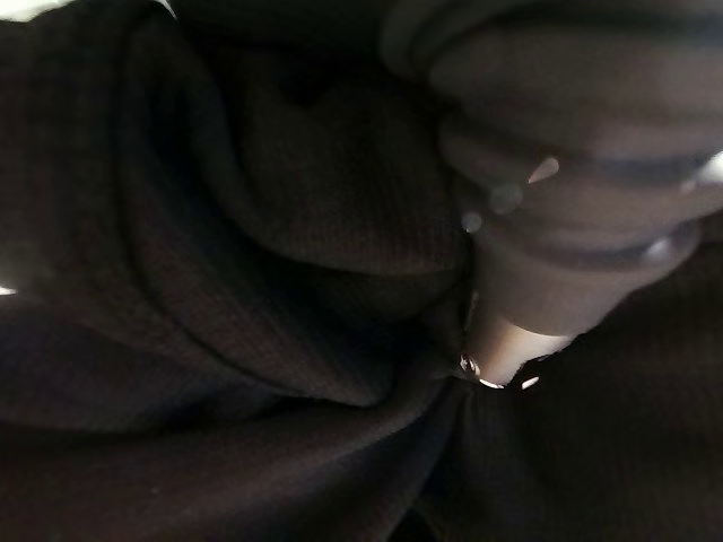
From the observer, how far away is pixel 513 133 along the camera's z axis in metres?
0.084

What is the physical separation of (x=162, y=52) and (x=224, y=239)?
31 millimetres

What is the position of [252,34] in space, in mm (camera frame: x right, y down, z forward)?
(-22, -48, 65)

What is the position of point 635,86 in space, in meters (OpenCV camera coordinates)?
(0.044, -0.034, 0.058)

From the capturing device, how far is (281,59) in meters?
0.066

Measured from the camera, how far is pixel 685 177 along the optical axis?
0.168ft

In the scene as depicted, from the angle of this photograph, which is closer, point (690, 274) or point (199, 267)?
point (199, 267)

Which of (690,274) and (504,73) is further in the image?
(690,274)

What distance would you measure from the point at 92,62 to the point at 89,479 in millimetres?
70

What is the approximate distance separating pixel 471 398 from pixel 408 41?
0.078 metres

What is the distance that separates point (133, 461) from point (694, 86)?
109mm

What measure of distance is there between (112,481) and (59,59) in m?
0.071

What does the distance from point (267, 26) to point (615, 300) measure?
0.083 m

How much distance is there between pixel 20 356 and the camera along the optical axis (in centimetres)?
6.0

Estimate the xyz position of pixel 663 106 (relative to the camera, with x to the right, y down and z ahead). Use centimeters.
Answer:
(5.3, -3.3, 6.3)

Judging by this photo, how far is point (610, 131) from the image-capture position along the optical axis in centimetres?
8.6

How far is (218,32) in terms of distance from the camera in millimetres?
67

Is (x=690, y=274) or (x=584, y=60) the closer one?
(x=584, y=60)

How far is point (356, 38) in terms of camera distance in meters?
0.061

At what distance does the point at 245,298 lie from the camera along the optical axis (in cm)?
6.1

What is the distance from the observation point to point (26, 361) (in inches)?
2.38
